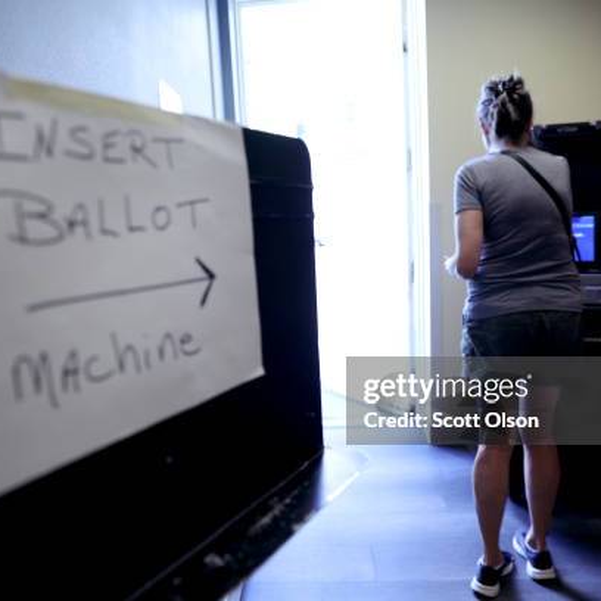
What is the distance between the camera and the point at (130, 426)?
31.6 inches.
What's the z-distance of the woman standing located at (513, 304) from the camera?
78.4 inches.
Let me know the depth of the gray t-shirt located at (519, 236).
77.5 inches.
